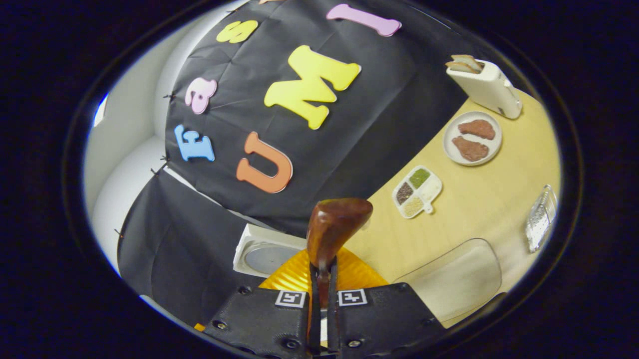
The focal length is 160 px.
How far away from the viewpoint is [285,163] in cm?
74.3

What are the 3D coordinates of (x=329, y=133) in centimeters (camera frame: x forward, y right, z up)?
(62.9, 3.7, 22.9)

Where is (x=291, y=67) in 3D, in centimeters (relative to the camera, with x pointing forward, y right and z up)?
(48.6, -12.1, 54.8)

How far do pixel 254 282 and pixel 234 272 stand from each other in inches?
6.18

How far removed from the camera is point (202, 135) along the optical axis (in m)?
0.706

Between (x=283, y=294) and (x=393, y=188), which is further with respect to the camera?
(x=393, y=188)

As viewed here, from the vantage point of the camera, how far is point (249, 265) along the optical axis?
1.188 feet

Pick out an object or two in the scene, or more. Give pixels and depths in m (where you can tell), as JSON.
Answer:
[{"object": "white toaster", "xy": [486, 87]}, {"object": "clear container", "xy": [454, 279]}, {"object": "table", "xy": [489, 199]}, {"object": "brown wooden spoon", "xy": [334, 225], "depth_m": 0.081}]

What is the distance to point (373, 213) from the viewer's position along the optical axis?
617 millimetres

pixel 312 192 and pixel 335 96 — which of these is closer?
pixel 335 96

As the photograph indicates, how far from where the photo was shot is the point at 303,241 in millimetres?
343

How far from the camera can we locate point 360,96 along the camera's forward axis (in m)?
0.511

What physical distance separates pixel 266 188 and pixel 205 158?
1.484ft

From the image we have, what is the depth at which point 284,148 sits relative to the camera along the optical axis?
702 millimetres

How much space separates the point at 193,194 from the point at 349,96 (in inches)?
41.81

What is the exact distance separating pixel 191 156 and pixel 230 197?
0.420 meters

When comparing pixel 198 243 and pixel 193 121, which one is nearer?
pixel 193 121

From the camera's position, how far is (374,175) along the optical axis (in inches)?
26.90
